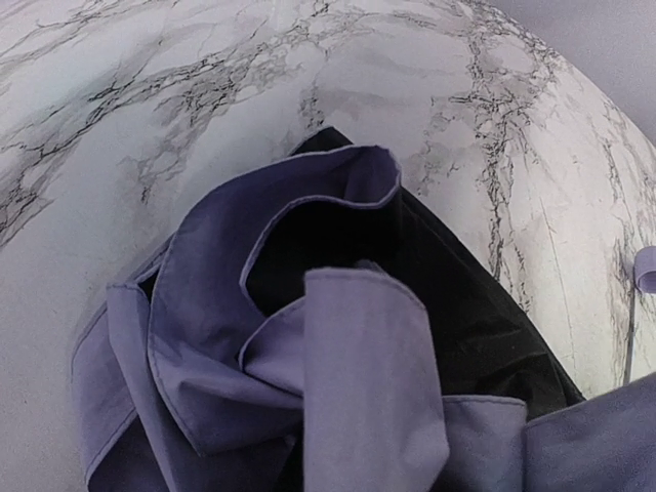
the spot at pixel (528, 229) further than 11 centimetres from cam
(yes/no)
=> yes
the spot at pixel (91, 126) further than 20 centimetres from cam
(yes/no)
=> no
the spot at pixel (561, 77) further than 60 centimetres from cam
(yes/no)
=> no
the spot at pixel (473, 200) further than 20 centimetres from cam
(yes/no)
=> no
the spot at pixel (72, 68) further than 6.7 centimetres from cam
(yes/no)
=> yes
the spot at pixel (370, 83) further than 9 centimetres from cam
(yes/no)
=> yes
